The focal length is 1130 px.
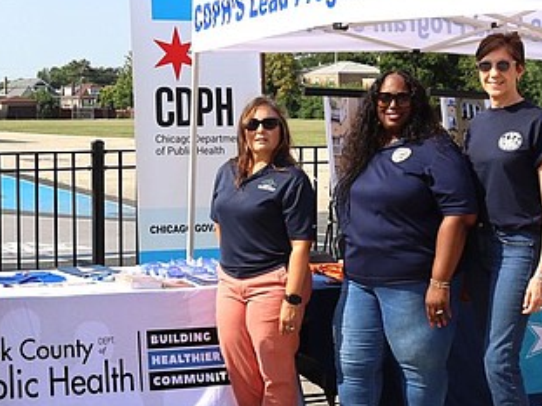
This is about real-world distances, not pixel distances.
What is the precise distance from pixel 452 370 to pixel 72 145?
93.8 feet

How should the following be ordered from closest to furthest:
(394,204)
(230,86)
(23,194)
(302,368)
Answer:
1. (394,204)
2. (302,368)
3. (230,86)
4. (23,194)

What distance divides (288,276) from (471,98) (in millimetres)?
3735

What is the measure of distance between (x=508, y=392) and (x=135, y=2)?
4.33 meters

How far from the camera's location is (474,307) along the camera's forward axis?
16.1 ft

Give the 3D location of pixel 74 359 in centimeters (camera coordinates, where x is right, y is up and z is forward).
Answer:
(-84, -67, 477)

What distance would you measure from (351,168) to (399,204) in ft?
0.98

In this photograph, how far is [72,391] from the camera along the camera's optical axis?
188 inches

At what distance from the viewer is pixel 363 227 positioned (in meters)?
4.46

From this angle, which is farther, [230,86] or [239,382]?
[230,86]

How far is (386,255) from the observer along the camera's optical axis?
4394mm

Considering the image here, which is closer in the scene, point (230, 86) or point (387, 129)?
point (387, 129)

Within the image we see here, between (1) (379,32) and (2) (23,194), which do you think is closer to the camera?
(1) (379,32)

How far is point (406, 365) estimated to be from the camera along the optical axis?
451 centimetres

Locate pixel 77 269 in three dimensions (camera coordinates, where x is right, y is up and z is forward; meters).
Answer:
(-0.96, -0.33, 5.56)

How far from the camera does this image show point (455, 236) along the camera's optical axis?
171 inches

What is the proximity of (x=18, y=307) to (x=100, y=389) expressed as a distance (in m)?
0.50

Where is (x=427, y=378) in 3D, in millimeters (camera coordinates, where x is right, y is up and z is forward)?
(621, -699, 4520)

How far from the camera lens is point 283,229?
14.9 ft

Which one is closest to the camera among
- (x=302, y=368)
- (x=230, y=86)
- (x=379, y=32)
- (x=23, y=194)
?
(x=302, y=368)

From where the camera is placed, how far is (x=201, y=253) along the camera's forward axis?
807 cm

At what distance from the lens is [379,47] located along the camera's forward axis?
6783mm

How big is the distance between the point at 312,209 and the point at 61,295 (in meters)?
1.15
